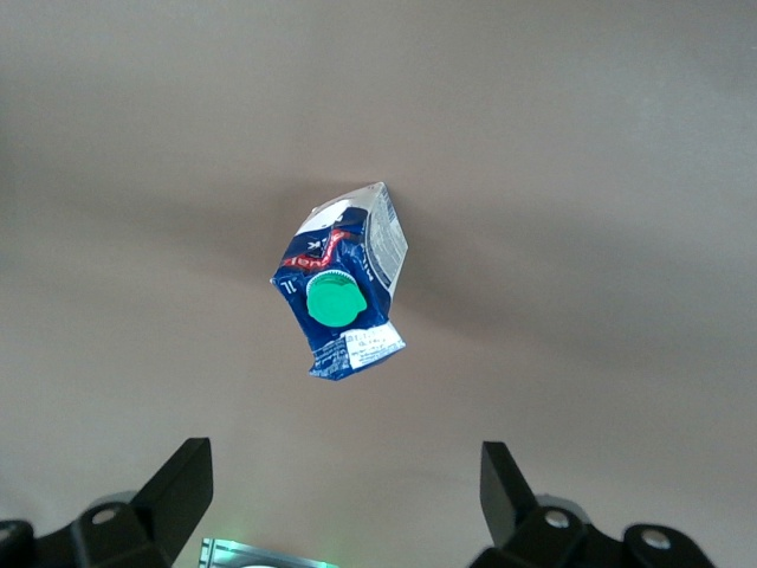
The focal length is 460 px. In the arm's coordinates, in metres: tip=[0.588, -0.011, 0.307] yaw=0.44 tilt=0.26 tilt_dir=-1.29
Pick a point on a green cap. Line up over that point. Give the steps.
Green cap: pixel (335, 296)
Where the gripper would land: (368, 315)
Error right in the image ≈ -0.019 m
Error up in the image ≈ 0.013 m
Image right, in the arm's axes = (cos(yaw), sin(yaw)) = (cos(0.44), sin(0.44)) = (0.905, 0.426)
Image up, in the arm's axes = (-sin(yaw), cos(yaw)) = (-0.426, 0.905)
Move = error right · image right + error up · image up = -0.019 · (0.905, 0.426) + 0.013 · (-0.426, 0.905) = (-0.023, 0.004) m
Goal = tip + move = (0.588, -0.011) + (-0.023, 0.004) = (0.565, -0.007) m
Length of the move = √((-0.023)² + 0.004²) = 0.023 m
Lined up before the move (within 0.02 m)? 0.023 ≥ 0.02, so no
